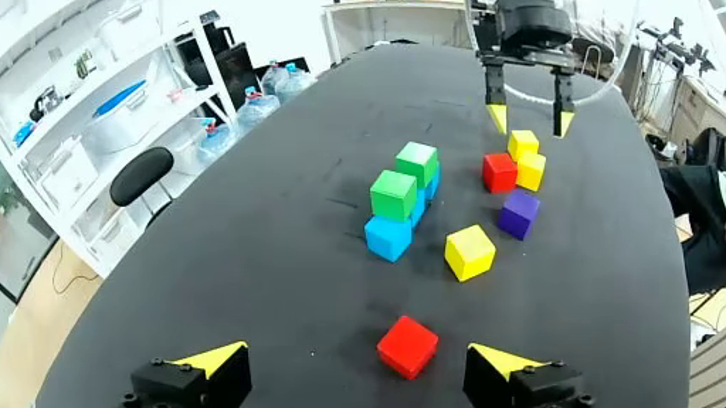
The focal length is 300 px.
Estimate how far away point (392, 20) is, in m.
2.61
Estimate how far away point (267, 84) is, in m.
1.80
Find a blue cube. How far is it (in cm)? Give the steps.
Position in the image: (387, 235)
Opposite edges: (386, 258), (389, 220)
Size in the image = sqrt((389 - 386)^2 + (258 - 220)^2) = 38 px
Physical size ≈ 3.4 cm
Distance = focal length * physical size / size in the image = 300 * 3.4 / 38 = 26.8 cm
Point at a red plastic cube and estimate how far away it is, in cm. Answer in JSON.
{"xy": [406, 349], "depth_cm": 18.4}
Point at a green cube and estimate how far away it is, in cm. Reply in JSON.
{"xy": [393, 193], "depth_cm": 23.5}
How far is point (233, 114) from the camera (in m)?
1.54
